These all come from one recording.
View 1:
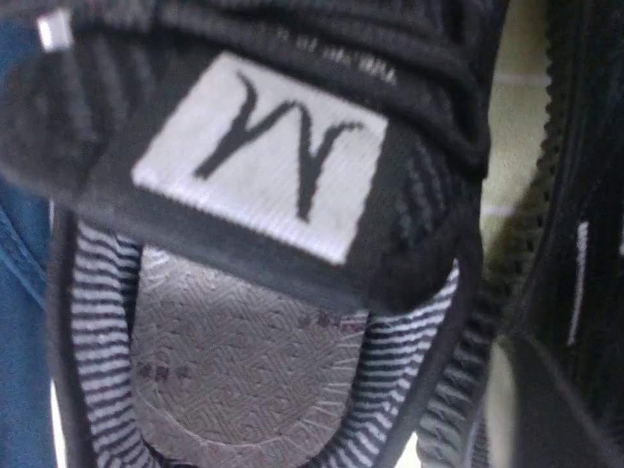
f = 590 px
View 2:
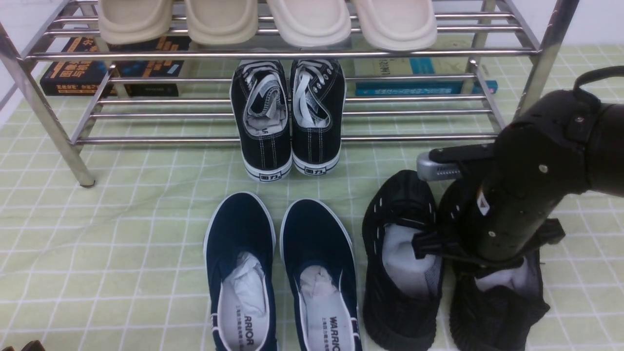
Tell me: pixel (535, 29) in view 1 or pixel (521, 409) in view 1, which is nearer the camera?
pixel (521, 409) in view 1

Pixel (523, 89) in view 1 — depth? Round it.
7 inches

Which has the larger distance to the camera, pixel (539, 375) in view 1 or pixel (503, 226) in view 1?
pixel (503, 226) in view 1

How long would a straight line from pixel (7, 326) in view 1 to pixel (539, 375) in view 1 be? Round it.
5 inches

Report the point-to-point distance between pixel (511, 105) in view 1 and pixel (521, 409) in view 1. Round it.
4 inches

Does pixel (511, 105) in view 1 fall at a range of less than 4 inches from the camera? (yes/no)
no

